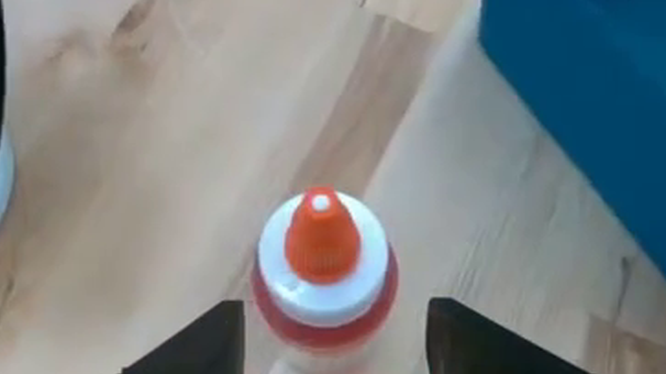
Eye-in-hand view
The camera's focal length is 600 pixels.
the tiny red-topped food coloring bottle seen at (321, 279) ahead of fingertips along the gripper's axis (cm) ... 1.1
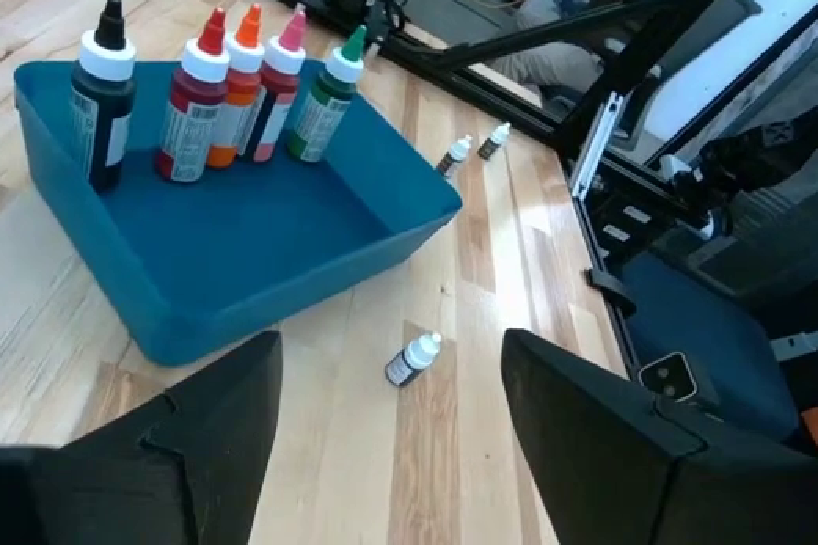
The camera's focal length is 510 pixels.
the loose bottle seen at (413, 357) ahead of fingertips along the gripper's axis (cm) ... 18.7
